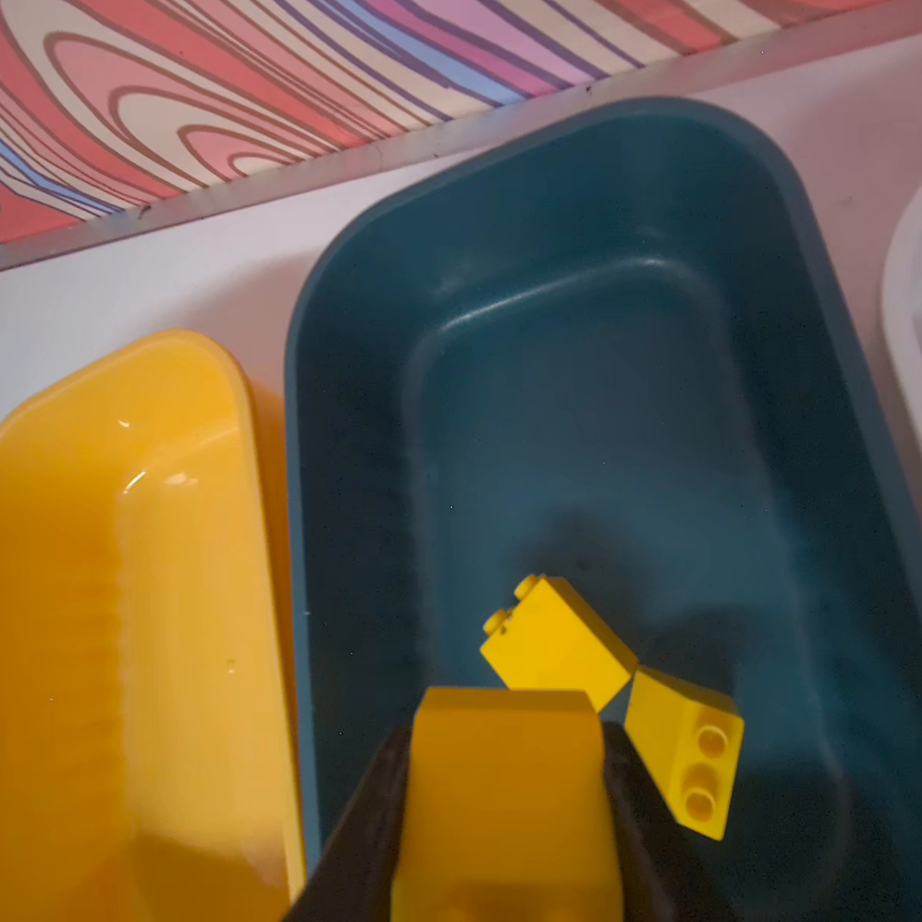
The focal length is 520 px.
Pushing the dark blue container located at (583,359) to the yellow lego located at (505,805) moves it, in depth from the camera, closer
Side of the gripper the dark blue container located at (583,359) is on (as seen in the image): right
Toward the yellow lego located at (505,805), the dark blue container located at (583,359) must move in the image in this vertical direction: down.
